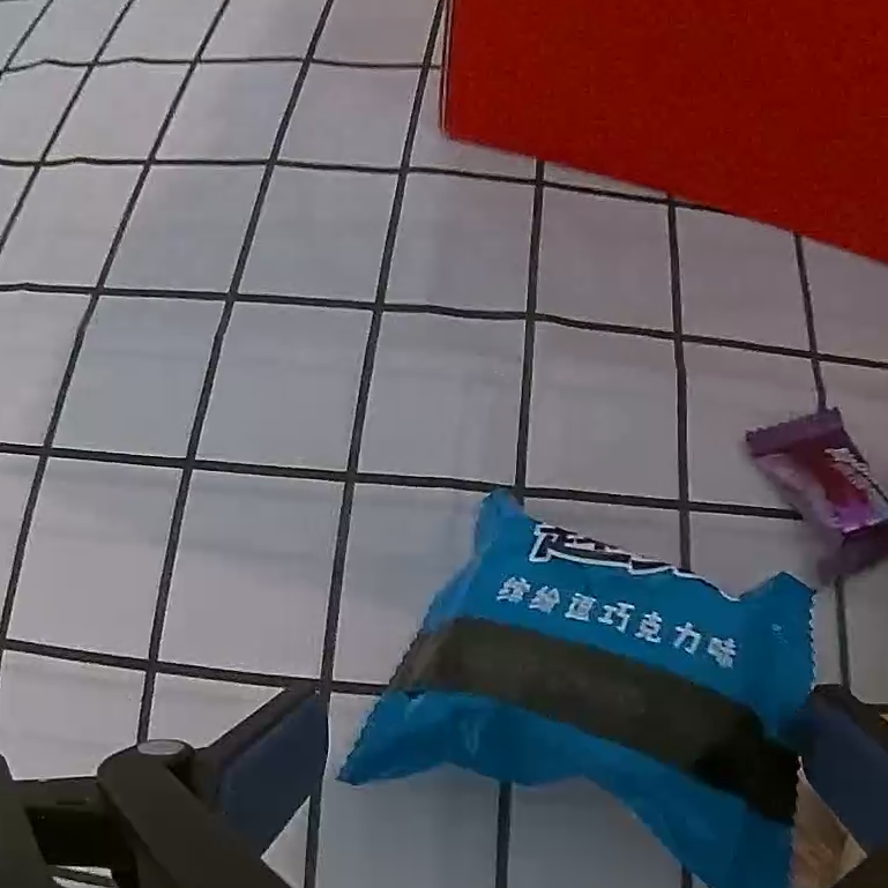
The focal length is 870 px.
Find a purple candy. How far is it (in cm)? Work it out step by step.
Pixel: (827, 489)
Opposite edges: (786, 420), (876, 564)
Apparent size = sqrt((876 - 786)^2 + (564 - 420)^2) = 170 px
Actual size: about 4.1 cm
Distance = focal length * actual size / apparent size = 870 * 4.1 / 170 = 21.0 cm
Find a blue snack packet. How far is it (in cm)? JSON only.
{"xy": [607, 668], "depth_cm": 13.9}
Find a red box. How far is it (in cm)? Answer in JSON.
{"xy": [864, 104], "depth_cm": 18.4}
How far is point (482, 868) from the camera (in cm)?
15.8
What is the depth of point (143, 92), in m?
0.225
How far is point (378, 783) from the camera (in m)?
0.161
